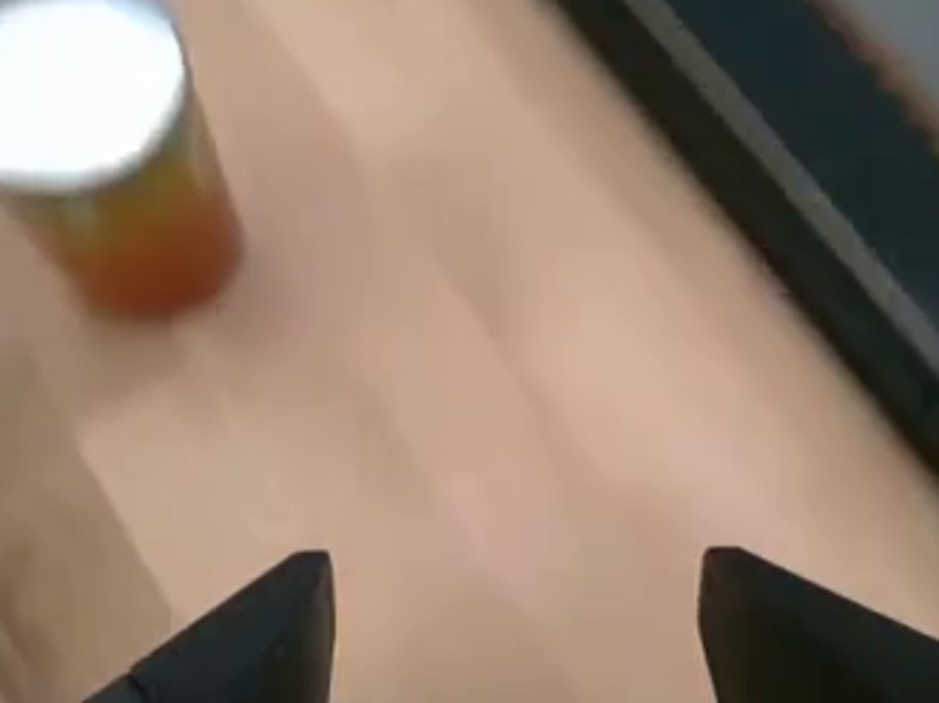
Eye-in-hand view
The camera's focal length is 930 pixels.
What lateral and vertical jog brings the TCP onto the line toward the can at (61, 69)?

10.8 centimeters to the left, 6.2 centimeters up

Would moving the gripper 40 centimeters in its pointing direction leave it still before the can at (61, 69)? (yes/no)

no

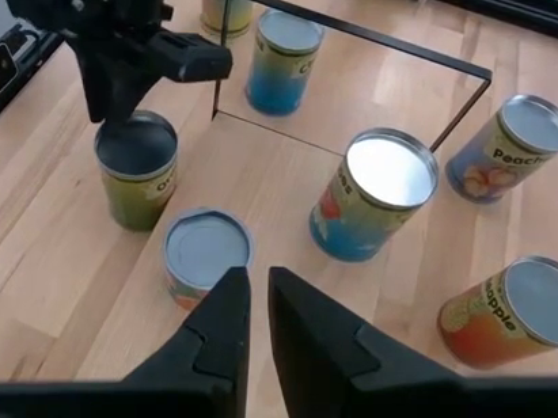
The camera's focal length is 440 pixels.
What lateral and vertical jog brings the TCP onto the line toward the orange-sided can at (524, 315)?

20.8 centimeters to the right, 12.2 centimeters down

Would moving the gripper 45 centimeters in its pointing direction leave it still before the silver-topped corn can at (208, 240)? (yes/no)

no

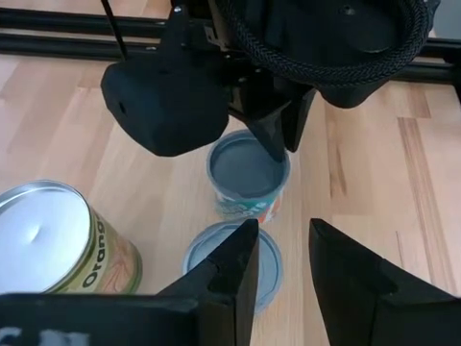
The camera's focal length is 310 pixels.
What lateral and vertical jog brings the TCP onto the line toward the can at (40, 246)?

12.8 centimeters to the left, 3.9 centimeters down

Would moving the gripper 8 centimeters in its pointing direction leave it still before the can at (40, 246)? (yes/no)

no

